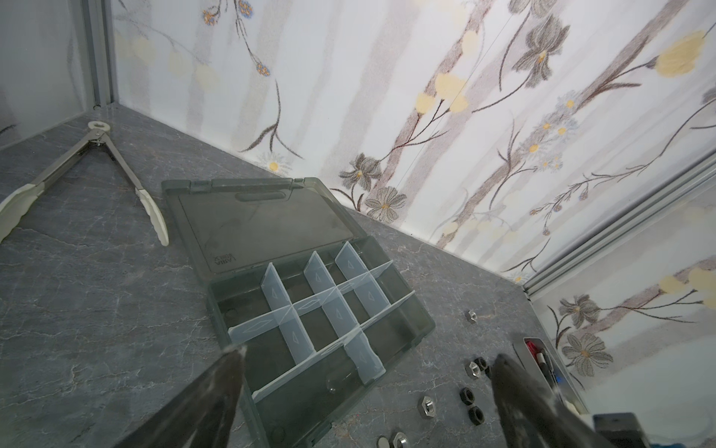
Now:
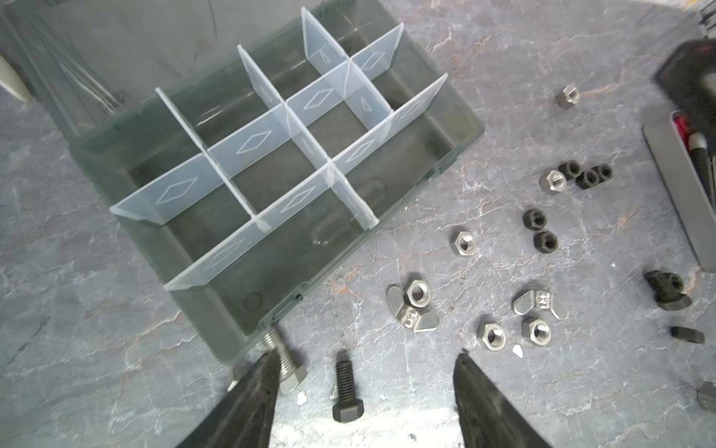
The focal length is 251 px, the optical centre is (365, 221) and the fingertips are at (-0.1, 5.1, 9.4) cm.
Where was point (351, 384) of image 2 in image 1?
out of view
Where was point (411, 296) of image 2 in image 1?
[396, 446]
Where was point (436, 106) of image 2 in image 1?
[405, 306]
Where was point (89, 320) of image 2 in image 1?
[129, 433]
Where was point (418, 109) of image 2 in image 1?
[397, 306]
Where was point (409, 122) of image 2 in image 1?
[390, 312]
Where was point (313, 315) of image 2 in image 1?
out of view
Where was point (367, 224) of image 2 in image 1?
[374, 376]
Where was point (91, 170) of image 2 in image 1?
[214, 300]
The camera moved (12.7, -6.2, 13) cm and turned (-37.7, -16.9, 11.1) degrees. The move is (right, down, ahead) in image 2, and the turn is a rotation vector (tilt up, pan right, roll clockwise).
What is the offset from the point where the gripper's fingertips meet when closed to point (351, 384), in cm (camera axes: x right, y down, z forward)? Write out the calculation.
In image 1: out of view, so can't triangulate
Depth by eye ≈ 21.9 cm
Right of the camera ≈ -1.3 cm
Down from the camera ≈ 13.3 cm
From the fingertips = (right, down, depth) - fingertips = (-1.3, 13.3, 21.9) - (-0.1, 5.1, 9.4) = (-1.2, 8.2, 12.5) cm
Between the fingers? no
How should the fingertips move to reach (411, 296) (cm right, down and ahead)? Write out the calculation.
In image 1: (396, 446)
Lens distortion: small
With the camera's turn undone = (396, 446) rotated by (37.7, 16.9, -11.1) degrees = (481, 233)
Parallax in x = 481 - 411 = 70 px
Pixels from centre = 481 - 365 = 116 px
Depth = (focal length × move right - pixels from centre × move ahead) / parallax = (251 × 12.7 - 116 × 13) / 70 = (3187.7 - 1508) / 70 = 1679.7 / 70 = 24.0 cm
Right of the camera ≈ 4.3 cm
Down from the camera ≈ 6.8 cm
From the fingertips = (right, down, depth) - fingertips = (4.3, 6.8, 24.0) - (-0.1, 5.1, 9.4) = (4.4, 1.7, 14.6) cm
Between the fingers? no
